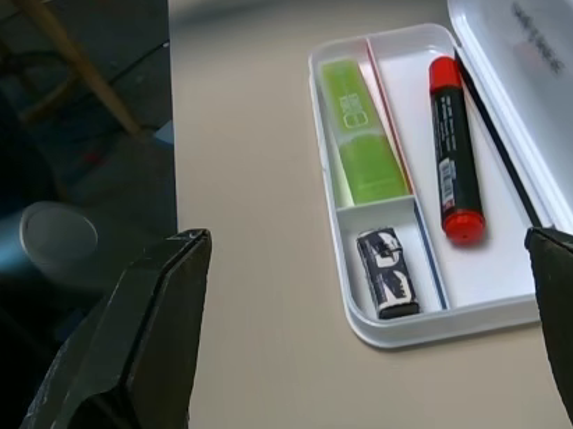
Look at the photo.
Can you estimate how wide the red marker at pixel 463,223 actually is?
To grasp the red marker at pixel 463,223, the gripper must open about 1.6 centimeters.
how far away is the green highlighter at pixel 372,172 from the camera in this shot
The camera sees the green highlighter at pixel 372,172 at a depth of 26.0 centimeters.
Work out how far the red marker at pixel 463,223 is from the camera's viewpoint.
From the viewpoint of this photo, the red marker at pixel 463,223 is 23.1 centimeters away.
